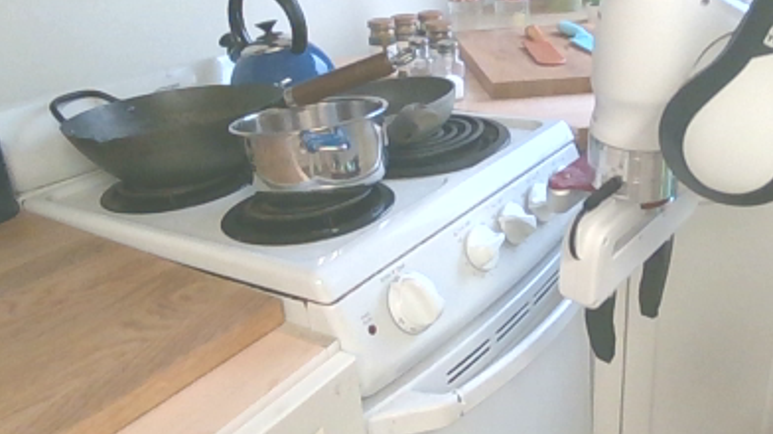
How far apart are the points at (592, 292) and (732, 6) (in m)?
0.245
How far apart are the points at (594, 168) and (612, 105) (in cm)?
6.5
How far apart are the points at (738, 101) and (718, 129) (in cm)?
2.1
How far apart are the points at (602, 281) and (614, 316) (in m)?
0.076
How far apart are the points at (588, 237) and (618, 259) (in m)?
0.047
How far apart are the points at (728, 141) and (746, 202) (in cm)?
5.0
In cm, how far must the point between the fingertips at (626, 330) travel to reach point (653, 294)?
4.6
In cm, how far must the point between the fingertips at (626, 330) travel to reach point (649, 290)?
4.7
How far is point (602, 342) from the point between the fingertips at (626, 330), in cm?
5.6
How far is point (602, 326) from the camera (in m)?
0.701
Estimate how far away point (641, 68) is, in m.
0.584
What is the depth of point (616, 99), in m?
0.607
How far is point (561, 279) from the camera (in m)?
0.646
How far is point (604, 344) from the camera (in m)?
0.715
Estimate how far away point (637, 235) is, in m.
0.668
